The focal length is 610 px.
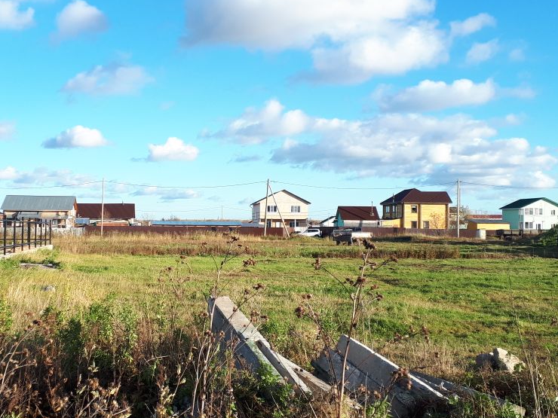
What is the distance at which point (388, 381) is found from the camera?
4557 mm

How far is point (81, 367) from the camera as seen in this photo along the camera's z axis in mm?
4950

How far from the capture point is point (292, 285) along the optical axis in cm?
1640

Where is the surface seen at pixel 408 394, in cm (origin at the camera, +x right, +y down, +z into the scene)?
(92, 133, 444)

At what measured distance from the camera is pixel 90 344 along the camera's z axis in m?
5.14

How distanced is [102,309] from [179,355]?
5.61 ft

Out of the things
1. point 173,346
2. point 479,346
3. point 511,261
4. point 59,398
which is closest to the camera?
point 59,398

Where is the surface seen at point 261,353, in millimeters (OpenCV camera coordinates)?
(-144, 1145, 4788)

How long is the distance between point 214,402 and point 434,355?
3.43 m

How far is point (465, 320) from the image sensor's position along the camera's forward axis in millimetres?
11120

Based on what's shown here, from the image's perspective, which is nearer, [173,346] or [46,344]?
[46,344]

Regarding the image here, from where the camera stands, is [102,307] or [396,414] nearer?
[396,414]

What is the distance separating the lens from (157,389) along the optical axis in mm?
4492

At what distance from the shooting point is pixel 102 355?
4.91 metres

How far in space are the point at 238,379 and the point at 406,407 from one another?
46.4 inches

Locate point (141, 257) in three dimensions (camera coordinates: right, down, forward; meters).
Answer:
(-6.56, 2.35, 28.43)

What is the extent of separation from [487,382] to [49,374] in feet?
12.2

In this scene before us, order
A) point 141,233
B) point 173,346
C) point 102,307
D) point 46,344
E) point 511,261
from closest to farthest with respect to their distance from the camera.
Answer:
point 46,344
point 173,346
point 102,307
point 511,261
point 141,233

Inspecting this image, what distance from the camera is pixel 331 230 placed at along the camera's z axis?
65.5m

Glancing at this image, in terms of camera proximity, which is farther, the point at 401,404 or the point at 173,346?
the point at 173,346

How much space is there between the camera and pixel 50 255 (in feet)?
81.1

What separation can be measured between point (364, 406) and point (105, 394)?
137cm

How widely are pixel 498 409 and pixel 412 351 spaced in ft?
9.93
